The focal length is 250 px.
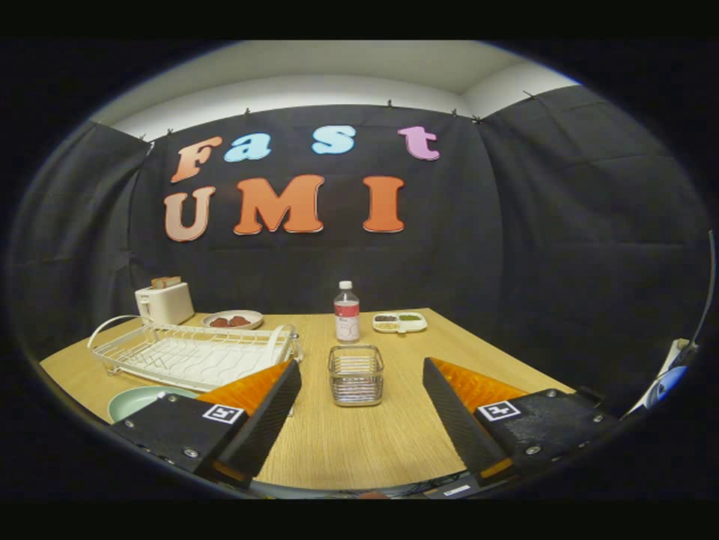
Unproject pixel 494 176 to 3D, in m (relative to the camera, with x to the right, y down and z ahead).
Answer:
(0.588, -0.471, 0.880)

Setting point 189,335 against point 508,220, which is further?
point 508,220

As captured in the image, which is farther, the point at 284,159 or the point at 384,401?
the point at 284,159

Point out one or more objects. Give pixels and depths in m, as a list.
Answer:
- counter (355, 442): 0.234 m
- rack (194, 352): 0.446 m

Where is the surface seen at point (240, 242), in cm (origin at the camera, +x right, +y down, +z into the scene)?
(-45.6, -12.4, 85.9)

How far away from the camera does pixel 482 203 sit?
89.9 cm

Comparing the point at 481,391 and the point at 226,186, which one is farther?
the point at 226,186

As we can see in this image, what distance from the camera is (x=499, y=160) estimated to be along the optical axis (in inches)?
32.68

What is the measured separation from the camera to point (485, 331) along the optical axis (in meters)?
0.934

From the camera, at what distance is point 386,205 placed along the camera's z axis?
2.936 feet

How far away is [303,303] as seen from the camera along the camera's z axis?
0.885 meters

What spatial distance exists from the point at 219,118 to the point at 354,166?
2.750 ft

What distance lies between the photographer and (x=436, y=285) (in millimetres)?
927

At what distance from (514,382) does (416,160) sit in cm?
93.7

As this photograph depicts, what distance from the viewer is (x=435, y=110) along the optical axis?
94.0 cm

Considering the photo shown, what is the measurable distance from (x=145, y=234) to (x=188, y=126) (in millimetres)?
725

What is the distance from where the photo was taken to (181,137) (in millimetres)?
816

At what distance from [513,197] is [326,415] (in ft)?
3.370
